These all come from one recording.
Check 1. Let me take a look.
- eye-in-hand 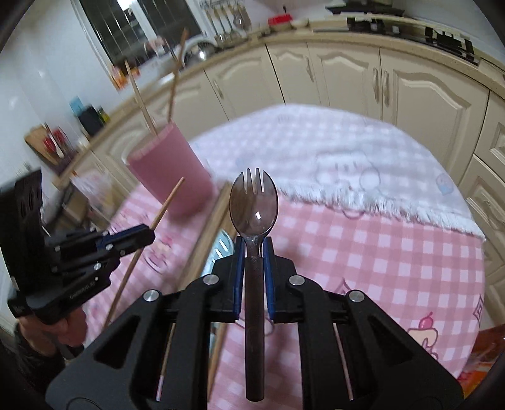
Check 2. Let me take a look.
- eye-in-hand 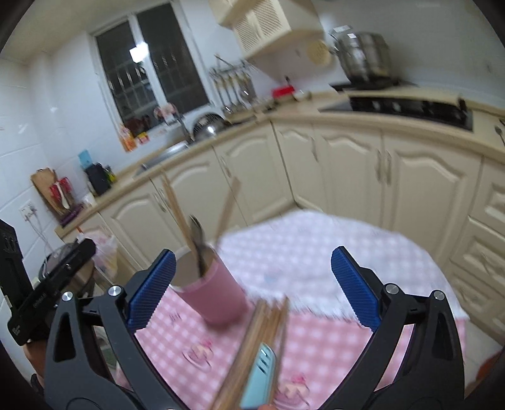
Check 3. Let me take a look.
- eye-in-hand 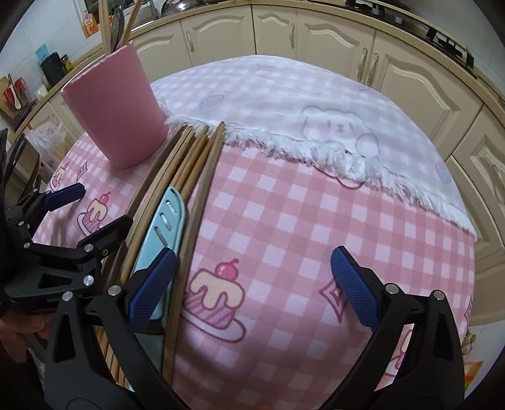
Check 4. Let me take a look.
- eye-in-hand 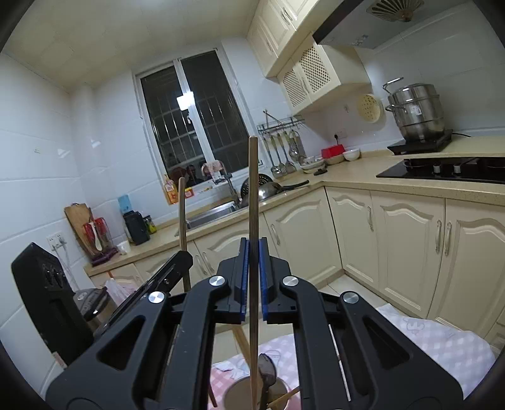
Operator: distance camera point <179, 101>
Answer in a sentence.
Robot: From the viewpoint of this photo, point <179, 101> is 60.8 inches away.
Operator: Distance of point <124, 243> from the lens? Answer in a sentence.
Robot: Point <124, 243> is at a depth of 41.5 inches.
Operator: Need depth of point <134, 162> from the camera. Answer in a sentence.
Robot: Seen from the camera, point <134, 162> lies at a depth of 55.3 inches.
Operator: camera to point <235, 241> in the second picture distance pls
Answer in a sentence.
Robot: The depth of point <235, 241> in the second picture is 16.2 inches.
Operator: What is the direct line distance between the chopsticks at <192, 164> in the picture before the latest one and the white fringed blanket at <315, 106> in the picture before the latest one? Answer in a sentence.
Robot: The straight-line distance between the chopsticks at <192, 164> in the picture before the latest one and the white fringed blanket at <315, 106> in the picture before the latest one is 5.4 inches.
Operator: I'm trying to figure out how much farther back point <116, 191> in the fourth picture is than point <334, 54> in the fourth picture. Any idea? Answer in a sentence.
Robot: With point <334, 54> in the fourth picture set to zero depth, point <116, 191> in the fourth picture sits at 17.0 inches.
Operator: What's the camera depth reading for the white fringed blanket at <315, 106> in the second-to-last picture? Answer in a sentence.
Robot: In camera coordinates, the white fringed blanket at <315, 106> in the second-to-last picture has a depth of 7.2 inches.
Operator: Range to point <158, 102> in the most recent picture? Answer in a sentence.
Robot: The estimated depth of point <158, 102> in the most recent picture from the camera is 59.1 inches.
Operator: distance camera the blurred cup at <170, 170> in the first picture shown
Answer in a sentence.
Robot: The blurred cup at <170, 170> in the first picture shown sits 8.0 inches from the camera.
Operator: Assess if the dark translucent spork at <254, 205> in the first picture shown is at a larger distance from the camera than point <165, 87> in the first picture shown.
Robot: Nope
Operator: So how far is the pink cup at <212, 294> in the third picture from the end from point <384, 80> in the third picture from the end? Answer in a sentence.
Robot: The direct distance between the pink cup at <212, 294> in the third picture from the end and point <384, 80> in the third picture from the end works out to 38.4 inches.
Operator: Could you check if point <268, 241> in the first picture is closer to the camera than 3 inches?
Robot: Nope
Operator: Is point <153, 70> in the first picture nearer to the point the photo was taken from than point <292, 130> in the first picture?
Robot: Nope
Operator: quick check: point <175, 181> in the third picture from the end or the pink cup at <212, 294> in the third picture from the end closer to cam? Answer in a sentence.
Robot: Of the pink cup at <212, 294> in the third picture from the end and point <175, 181> in the third picture from the end, the one nearer the lens is the pink cup at <212, 294> in the third picture from the end.
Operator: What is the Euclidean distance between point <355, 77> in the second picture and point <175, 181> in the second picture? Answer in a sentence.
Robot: As the crow flies, point <355, 77> in the second picture to point <175, 181> in the second picture is 44.8 inches.
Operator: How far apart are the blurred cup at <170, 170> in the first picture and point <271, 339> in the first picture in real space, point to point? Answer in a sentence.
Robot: A straight line from the blurred cup at <170, 170> in the first picture to point <271, 339> in the first picture would be 7.7 inches long.
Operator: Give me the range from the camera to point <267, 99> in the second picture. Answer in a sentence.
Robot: The depth of point <267, 99> in the second picture is 61.4 inches.
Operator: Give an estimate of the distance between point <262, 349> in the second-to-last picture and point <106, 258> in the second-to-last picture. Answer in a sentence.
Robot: The vector from point <262, 349> in the second-to-last picture to point <106, 258> in the second-to-last picture has a length of 5.3 inches.
